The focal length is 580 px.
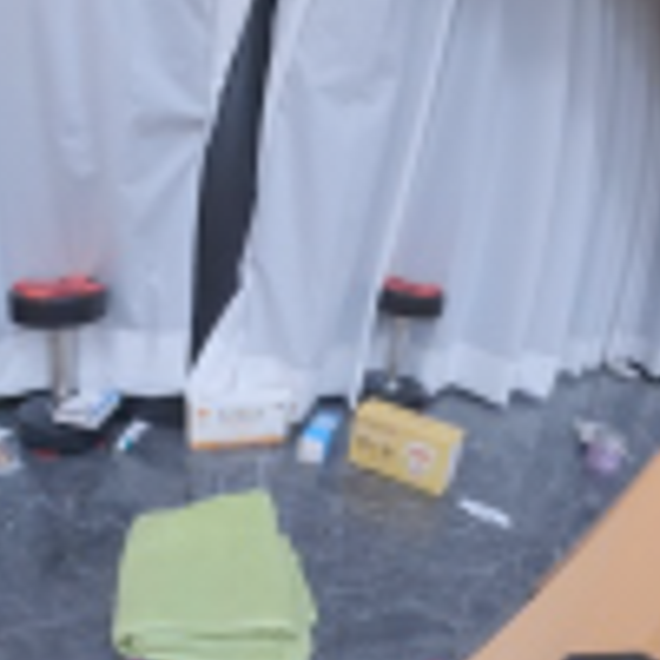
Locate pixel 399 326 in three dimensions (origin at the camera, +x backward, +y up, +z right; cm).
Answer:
(-117.3, 1.0, 14.0)

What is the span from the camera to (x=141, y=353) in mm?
934

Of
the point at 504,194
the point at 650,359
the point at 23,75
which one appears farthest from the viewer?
the point at 650,359

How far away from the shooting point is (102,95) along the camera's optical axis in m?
0.729

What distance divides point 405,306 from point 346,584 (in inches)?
23.08

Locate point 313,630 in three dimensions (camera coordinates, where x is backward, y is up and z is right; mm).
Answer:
(-559, -318, -15)

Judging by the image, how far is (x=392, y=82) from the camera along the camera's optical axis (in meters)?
0.890

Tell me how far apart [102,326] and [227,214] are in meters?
0.282

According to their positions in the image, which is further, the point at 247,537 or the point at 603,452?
the point at 603,452

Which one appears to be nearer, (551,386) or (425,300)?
(425,300)

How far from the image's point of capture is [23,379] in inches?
36.84

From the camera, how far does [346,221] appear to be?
954 mm

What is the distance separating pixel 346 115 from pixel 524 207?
0.500 meters

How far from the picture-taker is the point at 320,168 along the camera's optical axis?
90.5 centimetres

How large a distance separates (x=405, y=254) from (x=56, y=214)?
26.49 inches

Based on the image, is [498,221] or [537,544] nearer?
[537,544]

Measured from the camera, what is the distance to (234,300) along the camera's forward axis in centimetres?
95.7

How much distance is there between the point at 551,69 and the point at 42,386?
1204 mm

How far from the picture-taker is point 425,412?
3.955 feet

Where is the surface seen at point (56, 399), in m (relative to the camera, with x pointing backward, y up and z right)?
(-0.873, -0.099, -0.449)

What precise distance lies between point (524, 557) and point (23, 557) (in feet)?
2.219

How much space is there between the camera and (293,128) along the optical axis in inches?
34.57

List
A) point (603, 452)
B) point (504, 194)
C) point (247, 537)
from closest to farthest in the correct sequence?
point (247, 537) → point (603, 452) → point (504, 194)
